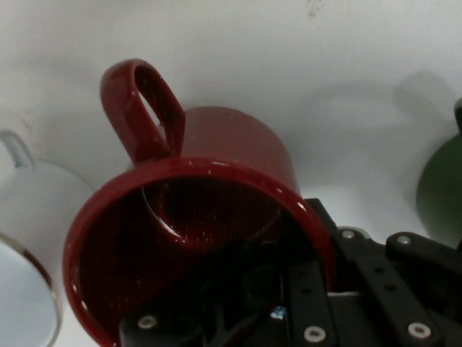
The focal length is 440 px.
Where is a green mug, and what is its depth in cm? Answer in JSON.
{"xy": [440, 183], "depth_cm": 23.3}
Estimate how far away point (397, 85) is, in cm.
22.6
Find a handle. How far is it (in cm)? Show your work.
Pixel: (18, 151)
Edges: (5, 129), (26, 166)
Apparent span = √((26 − 5)² + (166 − 129)²) = 43 px
Actual span ≈ 2.4 cm
Distance from the camera = focal length × actual span / apparent span = 440 × 2.4 / 43 = 24.6 cm
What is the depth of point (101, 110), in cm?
24.4
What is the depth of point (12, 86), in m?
0.243
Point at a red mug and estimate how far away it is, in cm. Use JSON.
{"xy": [214, 171], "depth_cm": 13.4}
